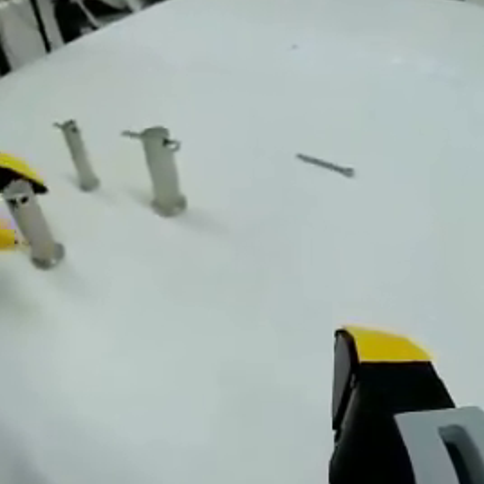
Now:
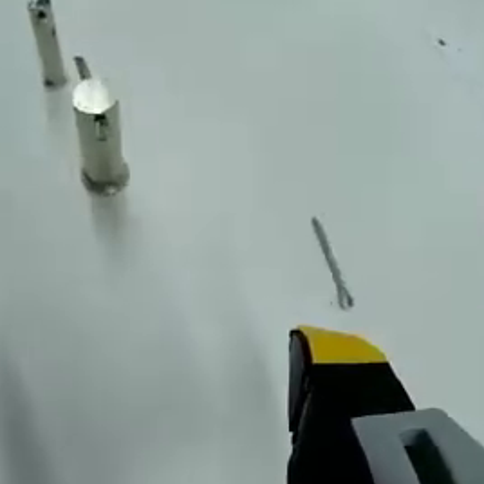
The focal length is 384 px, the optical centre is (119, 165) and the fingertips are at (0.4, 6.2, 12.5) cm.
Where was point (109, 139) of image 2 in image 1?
[174, 150]
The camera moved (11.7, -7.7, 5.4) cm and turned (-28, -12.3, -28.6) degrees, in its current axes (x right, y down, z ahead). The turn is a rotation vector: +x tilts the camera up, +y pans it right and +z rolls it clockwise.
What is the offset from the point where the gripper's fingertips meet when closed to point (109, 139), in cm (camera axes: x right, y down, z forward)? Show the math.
In image 1: (174, 150)
Lens distortion: small
Corrected for the turn = (174, 150) rotated by (28, 12.3, 28.6) degrees = (327, 2)
Shift in x = 327 - 109 = 218 px
Pixels from centre = 327 - 119 = 208 px
Depth = (focal length * move right - pixels from centre * move ahead) / shift = (384 * 11.7 - 208 * 5.4) / 218 = (4492.8 - 1123.2) / 218 = 3369.6 / 218 = 15.5 cm
Right of the camera = (x - centre x) * depth / focal length = (109 - 119) * 15.5 / 384 = -0.4 cm
Down from the camera = (y - centre y) * depth / focal length = (139 - 165) * 15.5 / 384 = -1.0 cm
From the fingertips = (right, down, depth) - fingertips = (-0.4, -1.0, 15.5) - (0.4, 6.2, 12.5) = (-0.8, -7.2, 3.0) cm
If I closed now, would that point be between the fingertips? no
